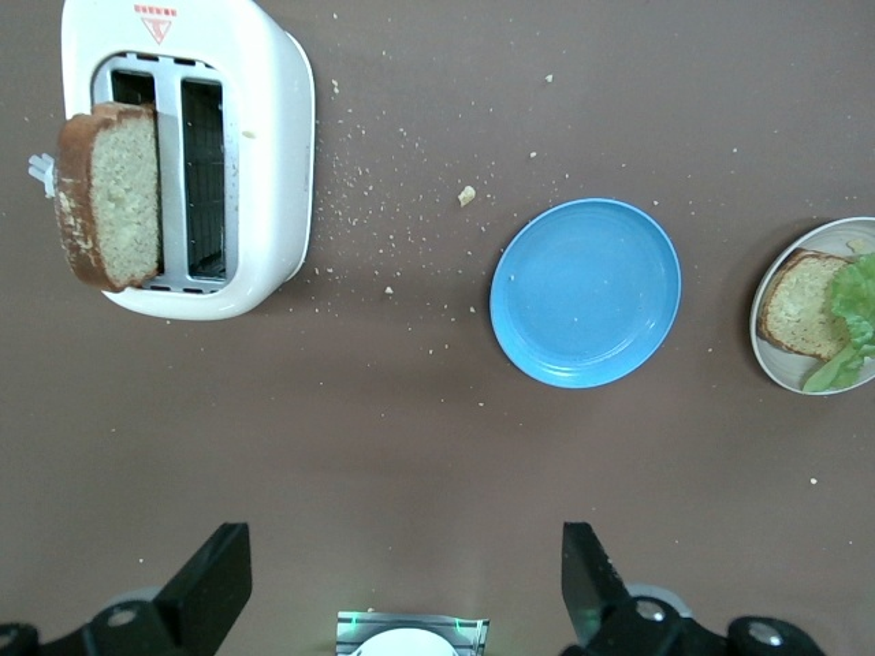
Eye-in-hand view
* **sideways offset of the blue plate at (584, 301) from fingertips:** Right: 16cm
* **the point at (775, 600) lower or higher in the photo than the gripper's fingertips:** Lower
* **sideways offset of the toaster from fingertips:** Left: 13cm
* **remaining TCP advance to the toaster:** 18cm
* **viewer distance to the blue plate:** 56cm
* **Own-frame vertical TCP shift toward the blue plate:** Up
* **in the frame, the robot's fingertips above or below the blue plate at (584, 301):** Below
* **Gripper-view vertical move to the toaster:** Up
